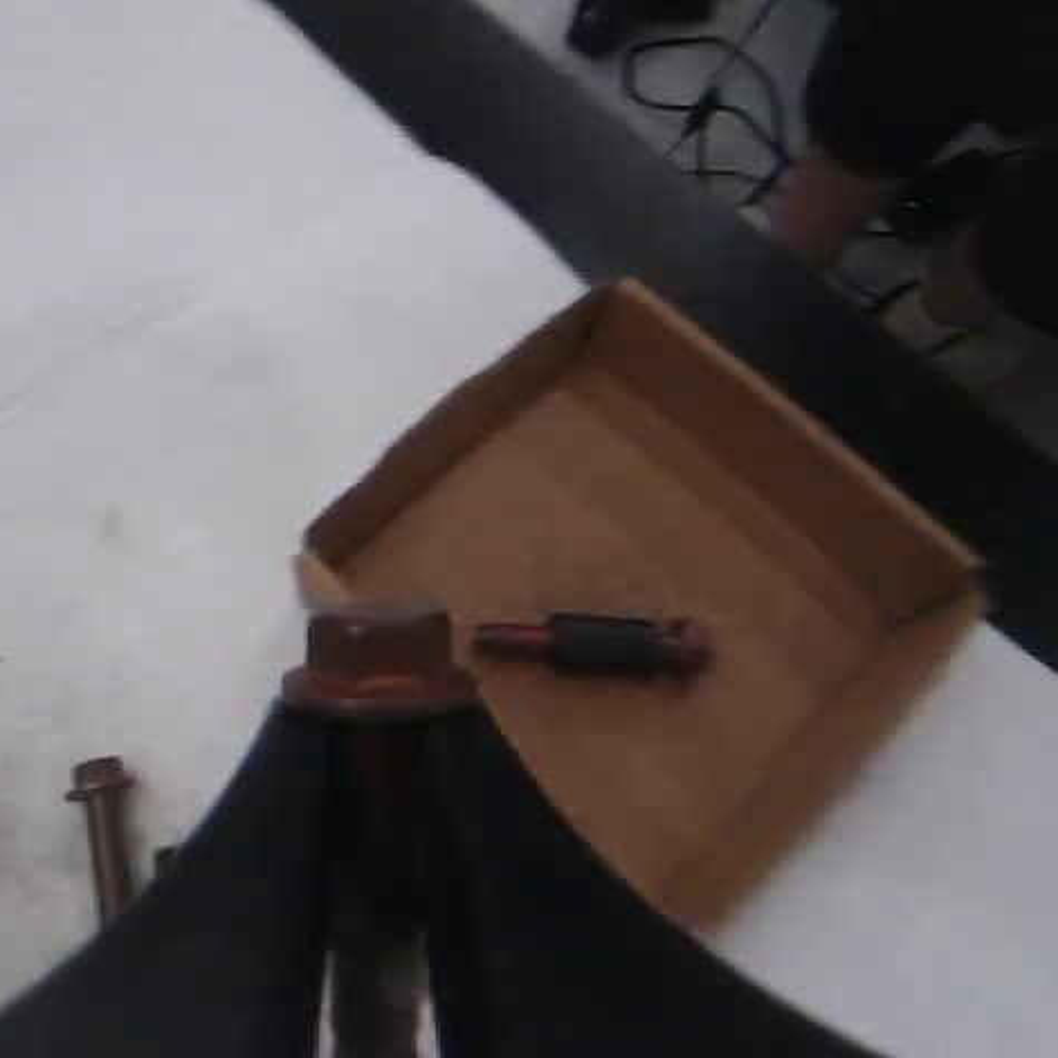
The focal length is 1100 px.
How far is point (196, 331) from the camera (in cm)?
39.9
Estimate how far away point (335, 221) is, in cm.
42.4
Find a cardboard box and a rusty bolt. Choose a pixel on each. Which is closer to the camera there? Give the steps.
Cardboard box: pixel (616, 468), depth ≈ 39.2 cm
Rusty bolt: pixel (102, 782), depth ≈ 32.0 cm
Comparison: 32.0 < 39.2
Closer to the camera: rusty bolt
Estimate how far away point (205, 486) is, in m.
0.375
